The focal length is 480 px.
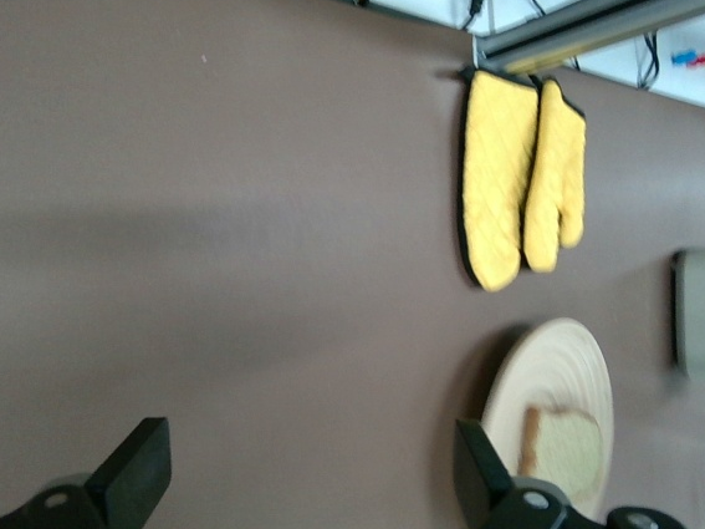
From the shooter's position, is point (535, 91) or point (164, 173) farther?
point (535, 91)

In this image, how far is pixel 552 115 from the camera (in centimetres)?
57.0

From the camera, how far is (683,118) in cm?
96.2

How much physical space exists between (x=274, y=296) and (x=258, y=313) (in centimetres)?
1.8

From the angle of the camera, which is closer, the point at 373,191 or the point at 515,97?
the point at 373,191

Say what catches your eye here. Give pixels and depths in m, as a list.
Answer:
- plate [562, 372]: 0.614 m
- bread [562, 449]: 0.592 m

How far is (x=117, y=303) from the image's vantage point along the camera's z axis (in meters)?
0.297

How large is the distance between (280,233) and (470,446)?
0.268 metres

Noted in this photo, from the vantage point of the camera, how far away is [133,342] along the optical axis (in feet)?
0.998

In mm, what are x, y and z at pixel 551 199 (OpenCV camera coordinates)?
(235, -76, 572)

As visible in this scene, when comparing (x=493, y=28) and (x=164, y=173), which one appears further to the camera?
(x=493, y=28)

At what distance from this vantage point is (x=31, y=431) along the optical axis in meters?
0.268

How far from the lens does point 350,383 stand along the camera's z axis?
420mm

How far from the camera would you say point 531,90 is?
0.554 meters

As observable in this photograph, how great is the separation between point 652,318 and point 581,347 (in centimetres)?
34.3

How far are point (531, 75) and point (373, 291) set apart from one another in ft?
1.078

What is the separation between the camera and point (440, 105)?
49.3 centimetres

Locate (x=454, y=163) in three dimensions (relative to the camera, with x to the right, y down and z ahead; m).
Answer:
(0.107, -0.105, 0.507)
